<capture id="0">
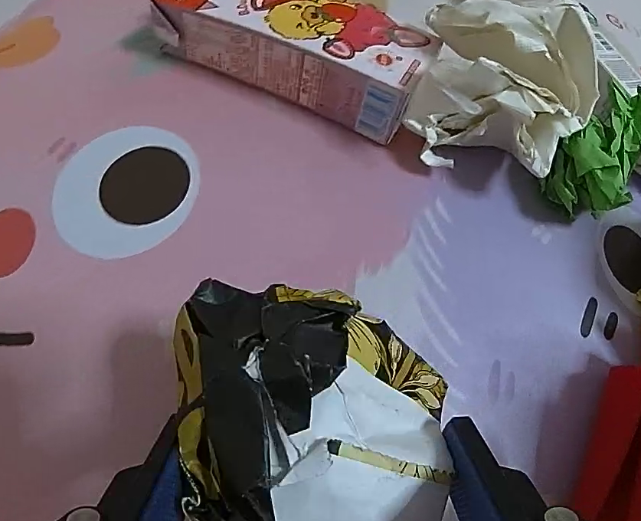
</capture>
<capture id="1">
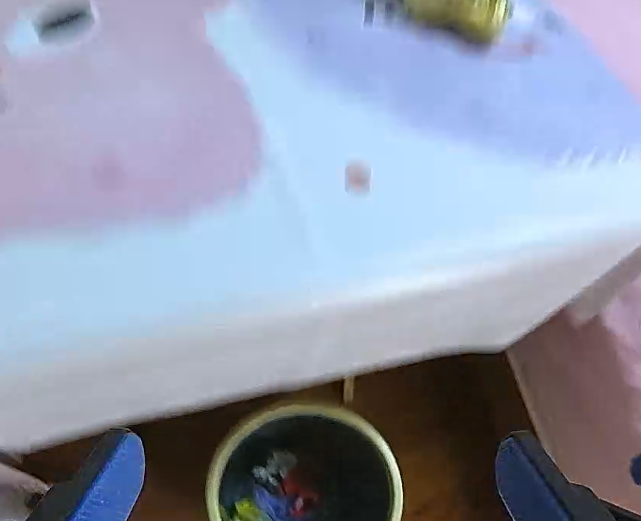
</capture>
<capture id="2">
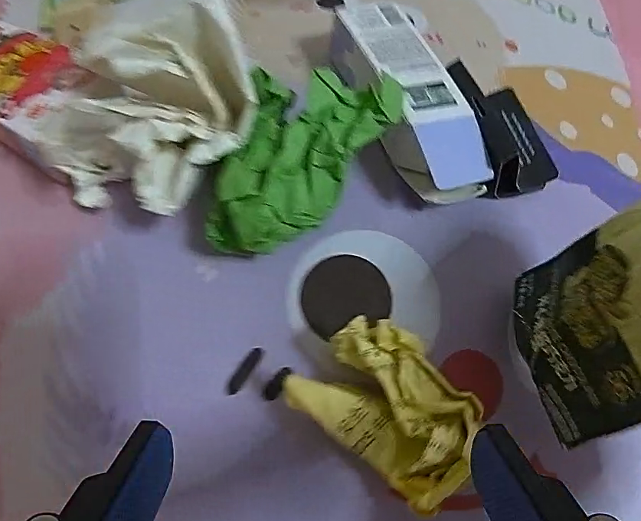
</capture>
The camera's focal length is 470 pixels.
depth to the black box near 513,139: 19.0 cm
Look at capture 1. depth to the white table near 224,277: 19.4 cm
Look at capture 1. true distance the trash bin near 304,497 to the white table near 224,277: 59.9 cm
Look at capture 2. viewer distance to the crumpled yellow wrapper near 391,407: 15.0 cm
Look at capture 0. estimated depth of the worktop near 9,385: 14.9 cm
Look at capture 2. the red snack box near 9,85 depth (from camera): 18.0 cm
